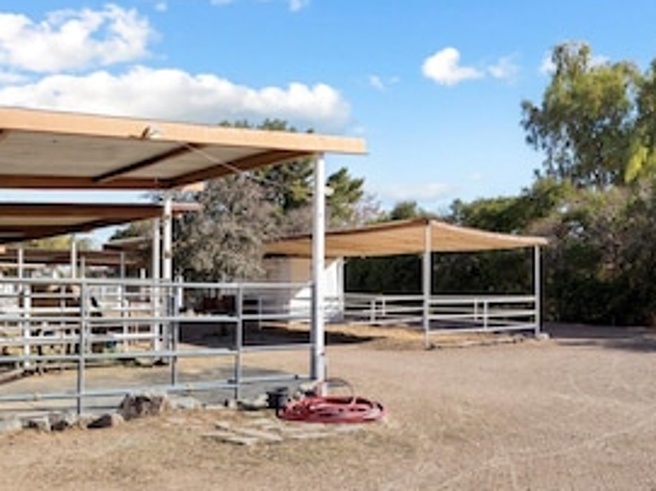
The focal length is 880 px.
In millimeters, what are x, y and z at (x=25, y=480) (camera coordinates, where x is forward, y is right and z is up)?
(6114, -2143, -1667)

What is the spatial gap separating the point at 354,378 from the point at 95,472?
6.75m

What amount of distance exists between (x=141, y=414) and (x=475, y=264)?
2152 centimetres

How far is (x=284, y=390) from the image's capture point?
372 inches

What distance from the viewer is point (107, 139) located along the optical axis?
8.75 metres

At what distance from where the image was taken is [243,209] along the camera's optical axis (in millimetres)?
25785

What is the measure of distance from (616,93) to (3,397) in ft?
112

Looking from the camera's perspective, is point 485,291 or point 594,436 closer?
point 594,436

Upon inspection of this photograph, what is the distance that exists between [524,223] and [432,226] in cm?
1225

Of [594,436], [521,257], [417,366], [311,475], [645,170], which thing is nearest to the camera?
[311,475]

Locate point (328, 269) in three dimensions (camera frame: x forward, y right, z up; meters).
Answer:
(27.58, 0.00, -0.79)

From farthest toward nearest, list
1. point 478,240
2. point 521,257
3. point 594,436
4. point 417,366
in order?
point 521,257, point 478,240, point 417,366, point 594,436

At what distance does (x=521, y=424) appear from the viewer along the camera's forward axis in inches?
343

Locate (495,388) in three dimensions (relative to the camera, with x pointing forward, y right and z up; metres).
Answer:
(11.71, 2.25, -1.93)

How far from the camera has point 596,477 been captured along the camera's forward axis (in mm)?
6371

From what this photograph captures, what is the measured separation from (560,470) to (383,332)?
1680cm

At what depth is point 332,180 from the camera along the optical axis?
42.3 m

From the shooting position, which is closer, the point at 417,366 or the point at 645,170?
the point at 417,366

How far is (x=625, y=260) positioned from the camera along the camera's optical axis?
25.1 meters

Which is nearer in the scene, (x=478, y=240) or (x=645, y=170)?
(x=478, y=240)

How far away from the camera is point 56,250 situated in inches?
1341

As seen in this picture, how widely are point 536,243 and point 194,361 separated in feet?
32.5

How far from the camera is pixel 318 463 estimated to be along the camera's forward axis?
267 inches
